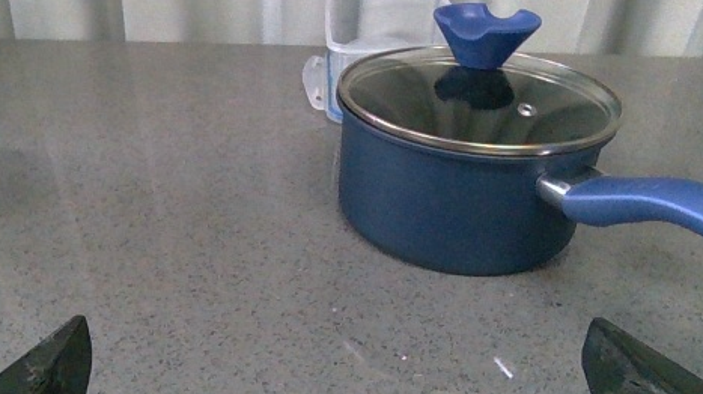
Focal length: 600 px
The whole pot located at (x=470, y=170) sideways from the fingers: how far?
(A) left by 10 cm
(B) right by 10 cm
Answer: B
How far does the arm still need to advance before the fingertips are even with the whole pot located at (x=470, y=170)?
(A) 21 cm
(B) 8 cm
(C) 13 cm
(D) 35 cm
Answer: A
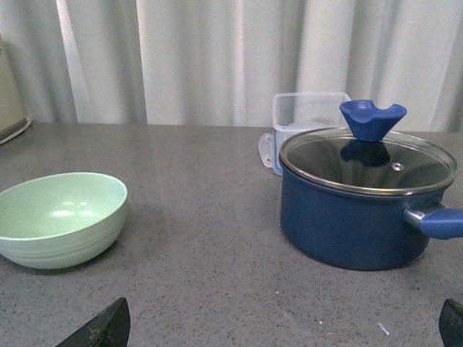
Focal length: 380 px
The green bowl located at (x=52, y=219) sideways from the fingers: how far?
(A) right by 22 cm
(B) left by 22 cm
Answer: B
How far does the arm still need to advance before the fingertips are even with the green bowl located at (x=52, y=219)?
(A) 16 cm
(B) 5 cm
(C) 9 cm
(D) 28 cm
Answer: D
